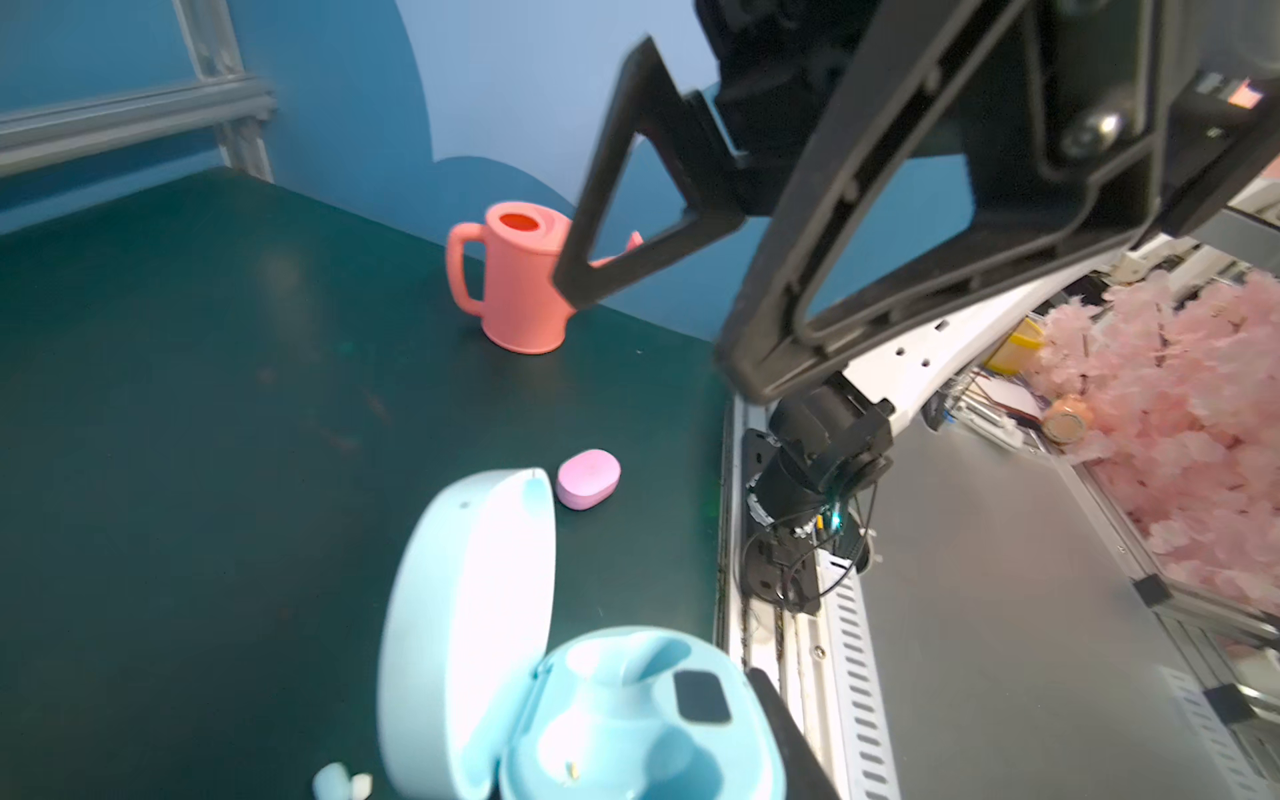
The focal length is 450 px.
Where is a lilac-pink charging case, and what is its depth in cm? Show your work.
Location: (589, 476)
Endpoints: (573, 456), (602, 500)
Span in pixels = sqrt((602 - 573)^2 + (500 - 456)^2) = 53 px
Real span: about 4.3 cm
Distance = focal length * real span / span in pixels = 450 * 4.3 / 53 = 36.5 cm
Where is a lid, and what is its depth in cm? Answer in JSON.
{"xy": [469, 609], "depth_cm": 8.0}
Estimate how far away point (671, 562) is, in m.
0.377
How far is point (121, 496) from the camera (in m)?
0.286
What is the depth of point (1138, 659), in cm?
46.3
